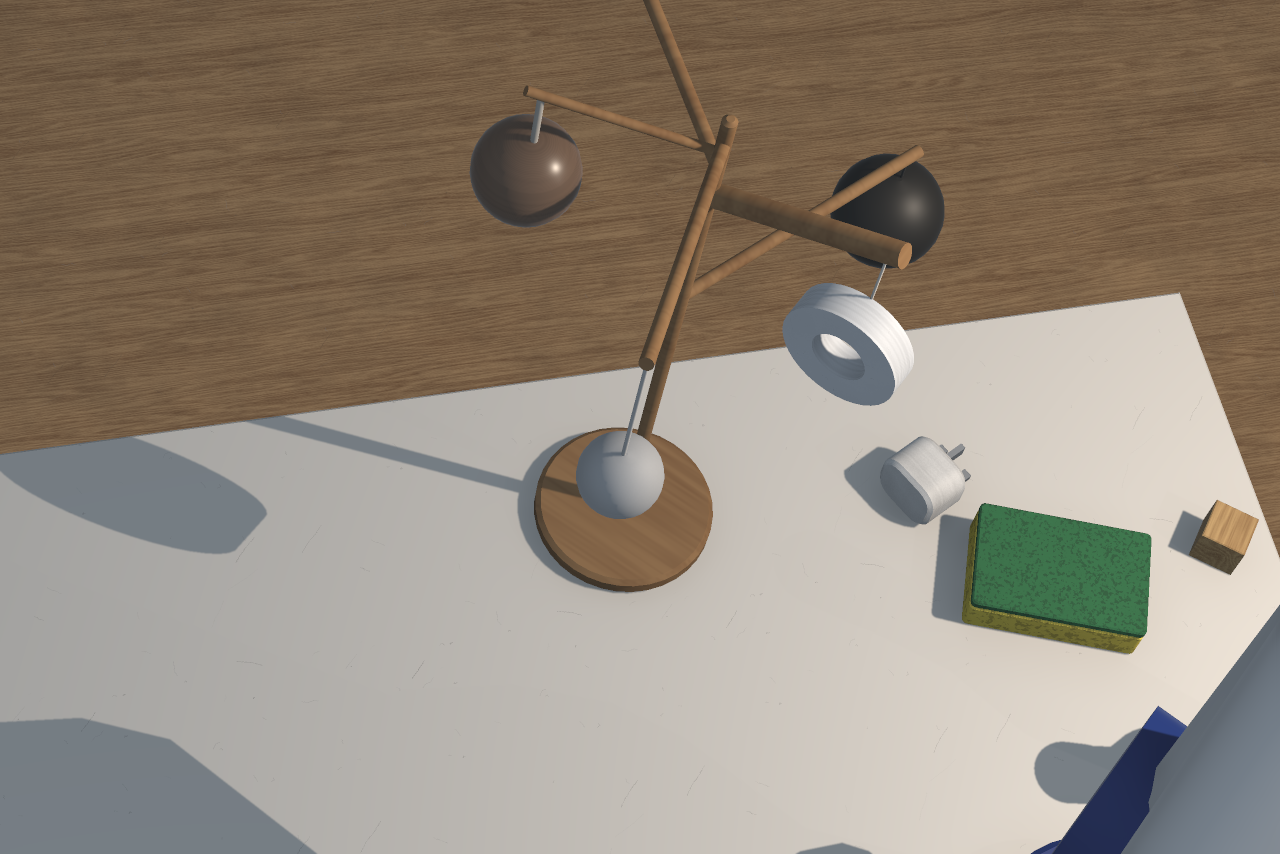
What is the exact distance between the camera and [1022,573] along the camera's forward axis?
1697 mm

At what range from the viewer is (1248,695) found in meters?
1.17

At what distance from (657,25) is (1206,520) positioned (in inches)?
21.72

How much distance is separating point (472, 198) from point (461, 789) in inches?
53.31

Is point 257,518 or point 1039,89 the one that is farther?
point 1039,89

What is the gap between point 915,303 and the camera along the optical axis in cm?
289.5

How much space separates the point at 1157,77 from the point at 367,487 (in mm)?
1634

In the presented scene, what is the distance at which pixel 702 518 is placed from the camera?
5.593 ft

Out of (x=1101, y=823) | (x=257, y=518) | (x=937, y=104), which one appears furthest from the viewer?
(x=937, y=104)

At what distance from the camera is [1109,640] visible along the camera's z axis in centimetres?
170.0

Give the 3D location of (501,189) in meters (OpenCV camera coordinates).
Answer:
(-0.069, -0.118, 1.362)

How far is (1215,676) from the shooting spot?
1.71 meters

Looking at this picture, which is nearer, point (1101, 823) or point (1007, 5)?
point (1101, 823)

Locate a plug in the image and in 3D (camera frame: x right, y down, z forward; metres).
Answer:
[924, 479], at (0.177, 0.033, 1.711)

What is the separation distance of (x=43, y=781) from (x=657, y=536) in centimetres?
39.5

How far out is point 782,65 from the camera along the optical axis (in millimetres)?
3025

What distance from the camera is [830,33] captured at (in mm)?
3056

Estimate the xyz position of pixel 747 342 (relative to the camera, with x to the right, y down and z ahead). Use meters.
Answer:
(0.111, -0.087, 2.844)
